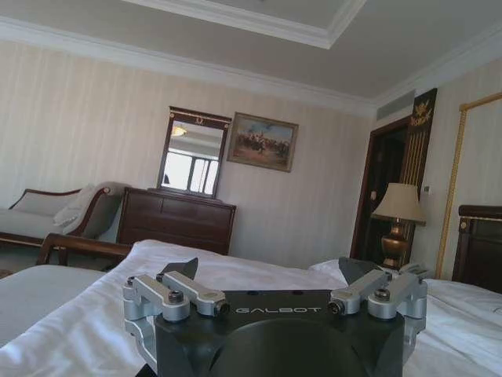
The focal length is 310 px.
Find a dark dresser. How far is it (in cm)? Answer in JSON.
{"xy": [194, 221], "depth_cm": 320.1}
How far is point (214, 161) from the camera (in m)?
3.663
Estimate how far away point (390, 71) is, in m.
3.098
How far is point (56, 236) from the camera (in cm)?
168.0
